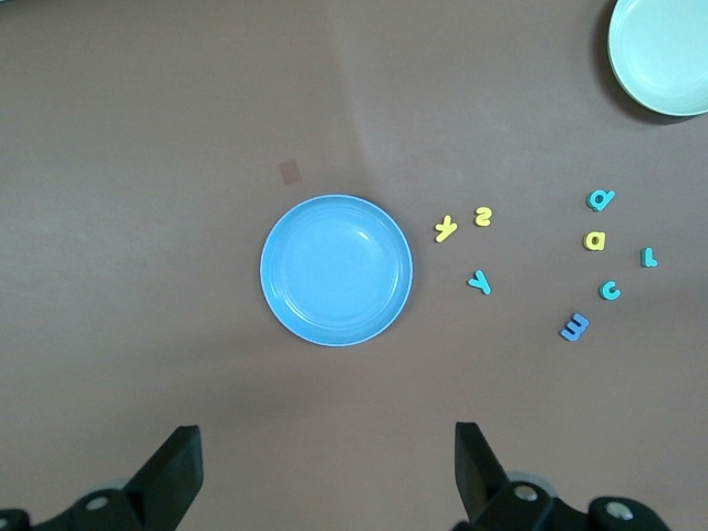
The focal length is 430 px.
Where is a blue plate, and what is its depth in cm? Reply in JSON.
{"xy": [335, 260], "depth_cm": 57.3}
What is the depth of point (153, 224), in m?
0.574
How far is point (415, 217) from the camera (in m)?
0.577
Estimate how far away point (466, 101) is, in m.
0.564
